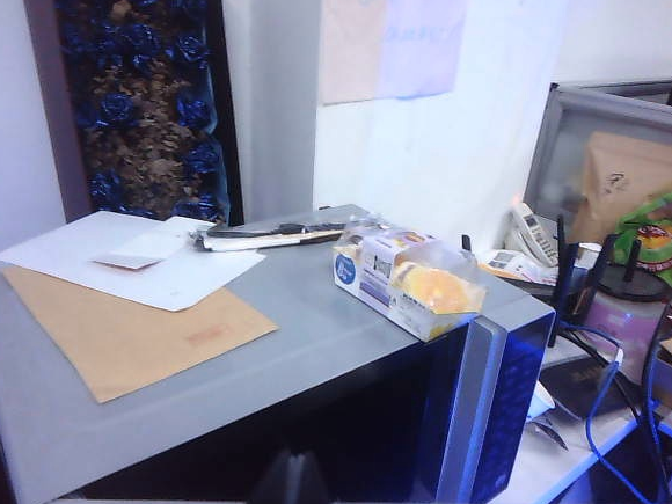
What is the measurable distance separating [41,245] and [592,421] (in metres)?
0.734

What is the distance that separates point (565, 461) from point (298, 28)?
2.274ft

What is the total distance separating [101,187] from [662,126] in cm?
103.6

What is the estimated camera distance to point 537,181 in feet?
4.371

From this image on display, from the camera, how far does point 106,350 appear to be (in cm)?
39.3

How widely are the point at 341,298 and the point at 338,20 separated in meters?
0.429

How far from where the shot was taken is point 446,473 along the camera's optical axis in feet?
1.823

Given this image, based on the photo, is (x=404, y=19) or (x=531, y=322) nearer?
(x=531, y=322)

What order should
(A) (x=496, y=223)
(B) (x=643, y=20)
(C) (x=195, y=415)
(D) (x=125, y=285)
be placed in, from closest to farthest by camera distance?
(C) (x=195, y=415) → (D) (x=125, y=285) → (A) (x=496, y=223) → (B) (x=643, y=20)

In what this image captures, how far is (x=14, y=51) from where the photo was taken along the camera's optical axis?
0.670 meters

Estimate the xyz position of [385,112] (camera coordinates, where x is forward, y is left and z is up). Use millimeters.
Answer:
(839, -79, 222)

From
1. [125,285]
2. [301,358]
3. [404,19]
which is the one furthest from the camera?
[404,19]

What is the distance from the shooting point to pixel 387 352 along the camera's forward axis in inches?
16.65

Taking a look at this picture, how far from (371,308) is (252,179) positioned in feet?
1.781

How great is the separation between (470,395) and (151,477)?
0.300 metres

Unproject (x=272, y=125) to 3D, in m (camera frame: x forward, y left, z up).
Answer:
(0.859, 0.103, 0.206)

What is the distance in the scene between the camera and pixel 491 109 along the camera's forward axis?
1010 mm

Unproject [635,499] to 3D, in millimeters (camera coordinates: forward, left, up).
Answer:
(822, -471, -391)

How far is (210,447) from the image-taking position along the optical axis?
33.8cm

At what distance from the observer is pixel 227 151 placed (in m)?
0.757

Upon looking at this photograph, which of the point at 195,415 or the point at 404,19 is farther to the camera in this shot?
the point at 404,19

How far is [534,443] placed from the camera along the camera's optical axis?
28.09 inches

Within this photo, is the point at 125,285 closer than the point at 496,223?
Yes
